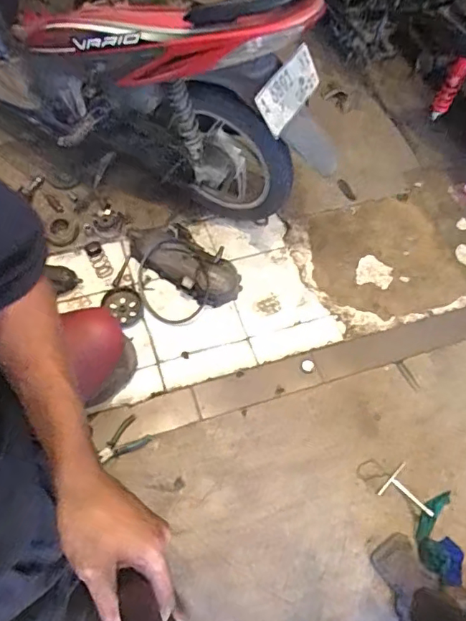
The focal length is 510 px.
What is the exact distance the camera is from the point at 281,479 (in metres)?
1.492

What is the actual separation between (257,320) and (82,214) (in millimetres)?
813

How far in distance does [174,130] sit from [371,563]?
142.0cm

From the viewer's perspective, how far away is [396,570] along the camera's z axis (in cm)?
136.5

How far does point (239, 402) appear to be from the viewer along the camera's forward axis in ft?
5.245

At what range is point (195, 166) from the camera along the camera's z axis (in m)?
1.690

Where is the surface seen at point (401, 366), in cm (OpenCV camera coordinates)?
(56.1, 18.8, 169.1)

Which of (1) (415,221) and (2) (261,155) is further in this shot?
(1) (415,221)

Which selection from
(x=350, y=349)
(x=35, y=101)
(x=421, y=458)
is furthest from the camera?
(x=35, y=101)

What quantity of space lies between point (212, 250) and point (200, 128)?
0.468 m

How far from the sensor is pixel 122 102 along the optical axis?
1635 mm

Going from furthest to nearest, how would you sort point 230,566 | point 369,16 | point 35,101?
point 369,16, point 35,101, point 230,566

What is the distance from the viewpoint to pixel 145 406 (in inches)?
62.35

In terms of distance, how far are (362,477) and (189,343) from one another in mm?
695

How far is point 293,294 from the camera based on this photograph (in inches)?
73.01

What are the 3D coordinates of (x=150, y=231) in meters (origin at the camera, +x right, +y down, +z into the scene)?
(-0.316, -0.305, 1.949)

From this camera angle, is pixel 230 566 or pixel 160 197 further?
pixel 160 197

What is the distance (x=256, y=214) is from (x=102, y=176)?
0.702 m

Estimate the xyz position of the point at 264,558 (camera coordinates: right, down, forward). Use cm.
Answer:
(8.7, 68.1, 138.1)

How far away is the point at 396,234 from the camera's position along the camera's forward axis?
6.534ft

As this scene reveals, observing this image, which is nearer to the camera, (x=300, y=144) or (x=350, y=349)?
(x=300, y=144)

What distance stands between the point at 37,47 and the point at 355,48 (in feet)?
5.356

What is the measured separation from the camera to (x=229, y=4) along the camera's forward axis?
4.197 feet
